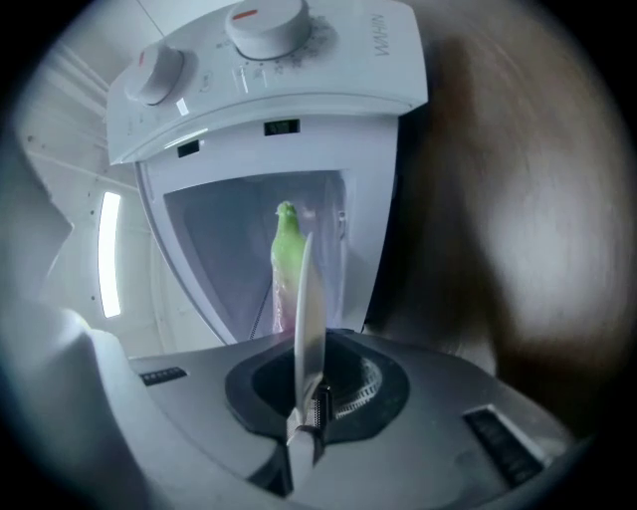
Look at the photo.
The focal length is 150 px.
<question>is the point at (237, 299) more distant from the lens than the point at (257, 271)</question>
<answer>nope</answer>
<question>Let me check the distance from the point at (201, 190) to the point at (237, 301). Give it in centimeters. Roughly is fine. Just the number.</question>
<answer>19</answer>
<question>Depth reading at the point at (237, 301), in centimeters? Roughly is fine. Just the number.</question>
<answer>24</answer>
